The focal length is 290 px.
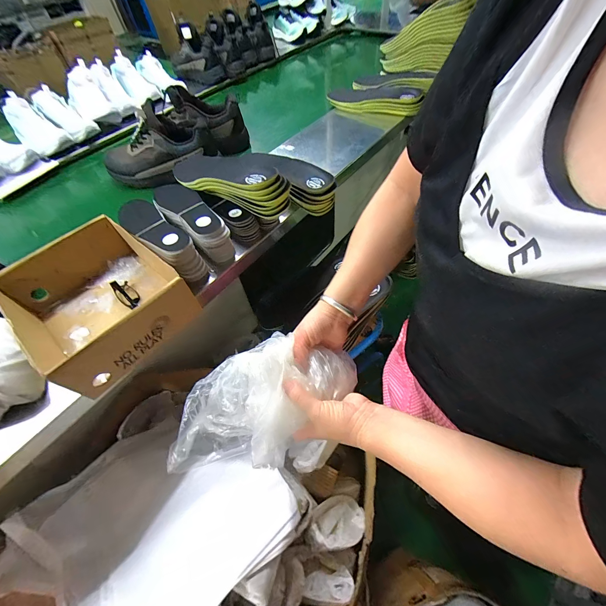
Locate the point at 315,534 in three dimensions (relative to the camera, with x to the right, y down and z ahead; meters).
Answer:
(0.027, 0.514, 0.634)

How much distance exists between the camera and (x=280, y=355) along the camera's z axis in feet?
1.17

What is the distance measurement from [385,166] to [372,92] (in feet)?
1.11

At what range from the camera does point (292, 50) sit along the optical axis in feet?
4.94

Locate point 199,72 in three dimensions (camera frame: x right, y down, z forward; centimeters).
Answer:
(-44.0, -98.3, 121.8)

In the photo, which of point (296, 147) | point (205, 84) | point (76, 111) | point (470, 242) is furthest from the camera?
point (205, 84)

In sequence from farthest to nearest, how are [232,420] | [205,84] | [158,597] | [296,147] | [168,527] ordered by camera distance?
[205,84], [296,147], [168,527], [158,597], [232,420]

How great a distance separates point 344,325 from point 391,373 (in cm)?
29.4

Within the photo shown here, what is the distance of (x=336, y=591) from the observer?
594 millimetres

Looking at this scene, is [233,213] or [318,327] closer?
[318,327]

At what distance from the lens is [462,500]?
0.24 metres

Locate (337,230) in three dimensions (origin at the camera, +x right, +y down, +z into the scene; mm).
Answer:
(165, -345, 1358)

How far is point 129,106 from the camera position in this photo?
104.9 centimetres

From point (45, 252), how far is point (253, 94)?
109.1 cm

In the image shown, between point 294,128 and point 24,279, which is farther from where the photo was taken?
point 294,128

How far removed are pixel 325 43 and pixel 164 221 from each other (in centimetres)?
174.5

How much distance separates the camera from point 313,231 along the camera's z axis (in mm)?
1131

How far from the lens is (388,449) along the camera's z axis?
289mm

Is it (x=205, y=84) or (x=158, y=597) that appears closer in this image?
(x=158, y=597)

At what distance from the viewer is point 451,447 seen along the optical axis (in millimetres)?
270

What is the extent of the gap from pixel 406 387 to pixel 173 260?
48.7cm

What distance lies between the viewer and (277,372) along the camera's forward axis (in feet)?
1.11

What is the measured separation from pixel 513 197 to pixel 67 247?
0.67 meters
